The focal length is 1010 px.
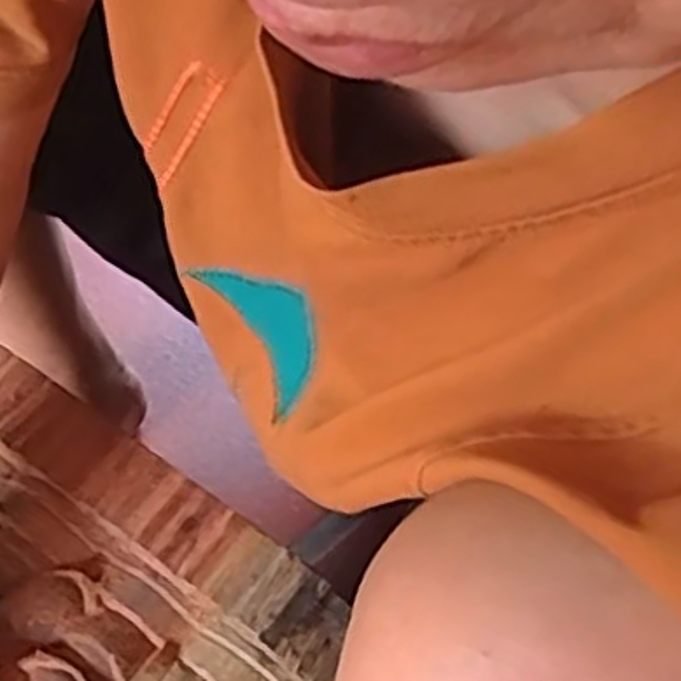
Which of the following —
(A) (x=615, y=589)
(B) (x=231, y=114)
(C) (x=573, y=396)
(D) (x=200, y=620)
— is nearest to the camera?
(A) (x=615, y=589)

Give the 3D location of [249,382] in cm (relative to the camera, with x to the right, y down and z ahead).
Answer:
(-3.5, 1.6, 38.1)

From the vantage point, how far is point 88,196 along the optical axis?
42.2 cm

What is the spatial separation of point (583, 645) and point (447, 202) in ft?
0.302

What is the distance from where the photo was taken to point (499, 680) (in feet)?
0.548

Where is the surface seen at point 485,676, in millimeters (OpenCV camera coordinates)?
(24, 56, 168)

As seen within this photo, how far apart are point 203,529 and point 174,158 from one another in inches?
7.22

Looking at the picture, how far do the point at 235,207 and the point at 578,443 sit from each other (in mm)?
151

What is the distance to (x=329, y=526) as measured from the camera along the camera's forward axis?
2.275 feet

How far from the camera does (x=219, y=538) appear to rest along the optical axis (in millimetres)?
432

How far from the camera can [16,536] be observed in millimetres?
444

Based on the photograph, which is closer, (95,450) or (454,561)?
(454,561)

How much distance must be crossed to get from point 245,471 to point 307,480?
41.5cm

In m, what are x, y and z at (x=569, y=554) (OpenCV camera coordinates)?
(0.039, 0.037, 0.178)

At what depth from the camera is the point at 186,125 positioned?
0.982ft

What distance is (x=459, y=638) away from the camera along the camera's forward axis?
173mm

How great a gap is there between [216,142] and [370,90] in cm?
4.9

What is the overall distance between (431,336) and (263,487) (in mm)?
461

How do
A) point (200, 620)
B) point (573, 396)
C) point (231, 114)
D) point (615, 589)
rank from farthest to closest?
point (200, 620) > point (231, 114) > point (573, 396) > point (615, 589)

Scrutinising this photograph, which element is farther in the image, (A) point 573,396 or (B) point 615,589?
(A) point 573,396

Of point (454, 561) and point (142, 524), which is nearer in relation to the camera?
point (454, 561)

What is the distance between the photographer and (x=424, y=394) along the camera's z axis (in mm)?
271

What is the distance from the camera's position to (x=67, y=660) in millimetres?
408
